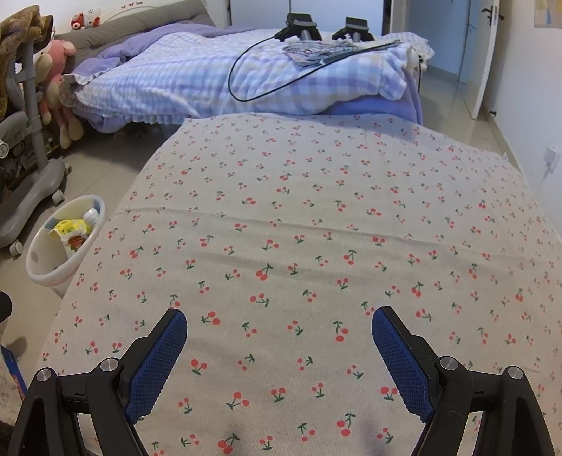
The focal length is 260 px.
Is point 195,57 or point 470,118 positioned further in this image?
point 470,118

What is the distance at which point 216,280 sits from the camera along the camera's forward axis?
0.802 ft

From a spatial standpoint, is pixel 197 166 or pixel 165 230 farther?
pixel 197 166

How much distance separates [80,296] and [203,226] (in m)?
0.176

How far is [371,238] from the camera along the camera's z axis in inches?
10.88

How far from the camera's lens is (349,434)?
0.148m

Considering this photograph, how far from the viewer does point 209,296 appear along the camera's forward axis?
23.3 cm

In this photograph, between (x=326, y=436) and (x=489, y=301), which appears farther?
(x=489, y=301)

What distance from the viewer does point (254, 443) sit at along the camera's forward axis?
0.145 m

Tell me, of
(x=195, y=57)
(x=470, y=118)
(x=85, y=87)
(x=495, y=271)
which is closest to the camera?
(x=495, y=271)

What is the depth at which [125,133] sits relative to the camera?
1.194 meters

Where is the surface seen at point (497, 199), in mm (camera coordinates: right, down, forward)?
(368, -65, 335)

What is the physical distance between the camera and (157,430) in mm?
146

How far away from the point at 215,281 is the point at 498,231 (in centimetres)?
38.2

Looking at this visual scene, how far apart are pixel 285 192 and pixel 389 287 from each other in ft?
0.568

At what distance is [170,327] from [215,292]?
0.161 metres

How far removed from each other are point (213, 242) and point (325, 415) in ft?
0.660

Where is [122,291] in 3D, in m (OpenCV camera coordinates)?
(-0.169, 0.057, 0.234)

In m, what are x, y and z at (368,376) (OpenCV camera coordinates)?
(0.068, 0.111, 0.180)

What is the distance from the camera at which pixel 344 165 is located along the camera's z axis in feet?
1.217

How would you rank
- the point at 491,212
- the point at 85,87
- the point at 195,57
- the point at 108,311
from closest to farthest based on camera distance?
the point at 108,311, the point at 491,212, the point at 195,57, the point at 85,87

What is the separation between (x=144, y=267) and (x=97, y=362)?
0.381 feet

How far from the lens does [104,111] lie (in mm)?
883
